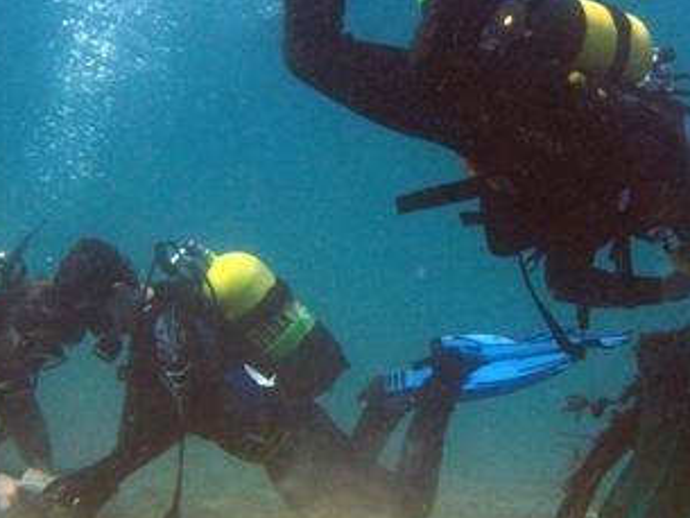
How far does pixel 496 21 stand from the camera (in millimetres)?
3890

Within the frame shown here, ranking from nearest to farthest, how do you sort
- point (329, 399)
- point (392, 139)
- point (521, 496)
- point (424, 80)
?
point (424, 80) → point (521, 496) → point (329, 399) → point (392, 139)

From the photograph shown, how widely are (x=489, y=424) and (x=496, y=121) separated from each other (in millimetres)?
31442

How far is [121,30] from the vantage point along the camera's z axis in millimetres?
66762

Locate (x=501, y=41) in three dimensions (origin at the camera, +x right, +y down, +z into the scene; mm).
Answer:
(772, -1071, 3861)

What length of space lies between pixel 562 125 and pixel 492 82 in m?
0.42

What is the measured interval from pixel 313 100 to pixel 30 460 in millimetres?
59508

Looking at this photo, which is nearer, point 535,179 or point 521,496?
point 535,179

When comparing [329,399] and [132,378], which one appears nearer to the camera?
[132,378]

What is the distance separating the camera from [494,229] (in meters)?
4.75

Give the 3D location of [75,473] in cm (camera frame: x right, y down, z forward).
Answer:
(-215, 170, 692)

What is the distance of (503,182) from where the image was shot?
4.50 metres

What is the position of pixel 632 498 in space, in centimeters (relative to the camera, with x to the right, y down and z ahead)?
(180, 149, 511)

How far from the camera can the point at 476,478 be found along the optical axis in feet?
55.3

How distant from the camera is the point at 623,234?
4.53 meters

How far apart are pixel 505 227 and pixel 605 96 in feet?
3.33

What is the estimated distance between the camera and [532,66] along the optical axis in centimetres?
389

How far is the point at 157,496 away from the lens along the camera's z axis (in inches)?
425

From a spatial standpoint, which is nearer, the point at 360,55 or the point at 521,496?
the point at 360,55

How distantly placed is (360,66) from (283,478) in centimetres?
390

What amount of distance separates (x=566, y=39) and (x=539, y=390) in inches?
2034

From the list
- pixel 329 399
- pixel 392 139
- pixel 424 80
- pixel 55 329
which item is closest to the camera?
pixel 424 80

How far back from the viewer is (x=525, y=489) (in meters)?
15.1
